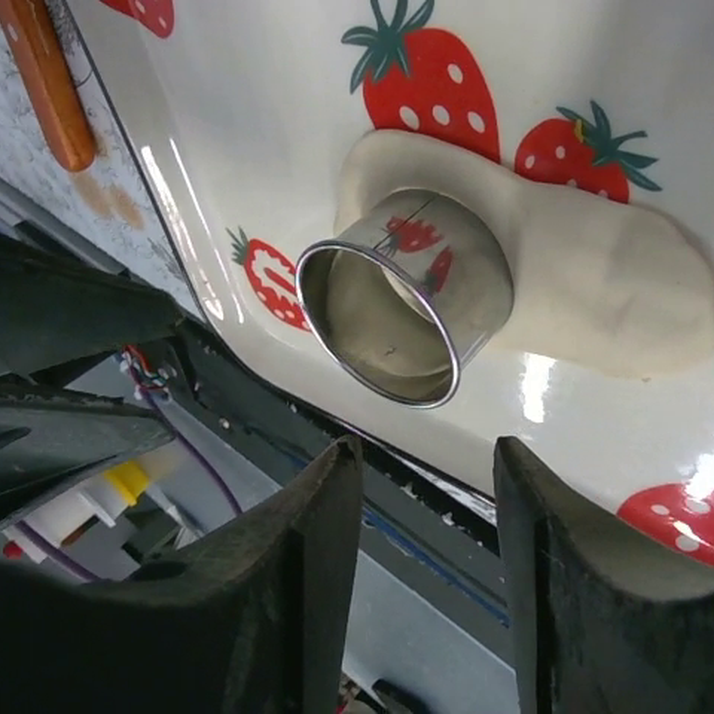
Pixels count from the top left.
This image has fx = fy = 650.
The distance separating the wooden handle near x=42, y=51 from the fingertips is 27.5 centimetres.
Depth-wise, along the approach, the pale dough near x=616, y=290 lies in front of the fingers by 4.3 centimetres.
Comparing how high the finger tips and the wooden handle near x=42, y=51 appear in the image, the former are lower.
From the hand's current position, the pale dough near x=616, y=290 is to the right.
